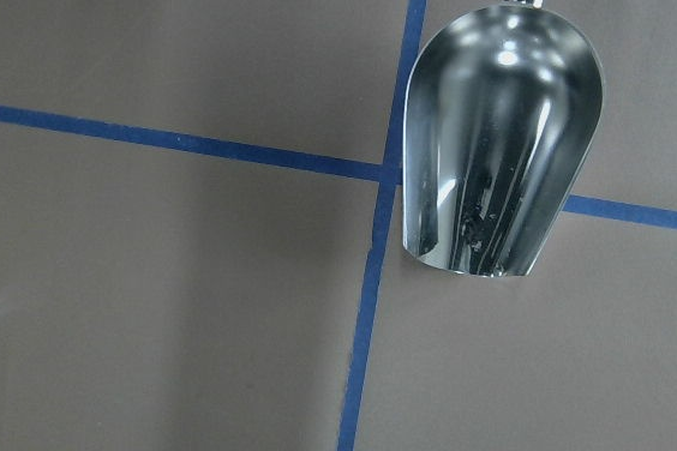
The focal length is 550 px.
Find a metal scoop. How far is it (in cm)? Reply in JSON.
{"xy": [499, 140], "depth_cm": 28.8}
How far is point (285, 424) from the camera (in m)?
0.335
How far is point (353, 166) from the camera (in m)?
0.325
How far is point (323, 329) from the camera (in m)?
0.331
